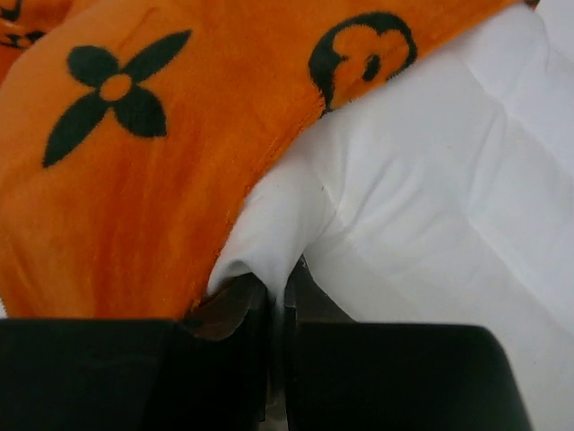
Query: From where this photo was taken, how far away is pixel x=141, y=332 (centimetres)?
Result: ~3.3 centimetres.
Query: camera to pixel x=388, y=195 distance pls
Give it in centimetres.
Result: ~17.0 centimetres.
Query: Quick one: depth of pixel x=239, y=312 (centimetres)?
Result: ~8.2 centimetres.
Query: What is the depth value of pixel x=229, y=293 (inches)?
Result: ~3.7 inches.
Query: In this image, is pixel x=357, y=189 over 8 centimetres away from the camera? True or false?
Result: True.
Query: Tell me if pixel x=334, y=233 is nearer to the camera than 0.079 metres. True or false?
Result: False.
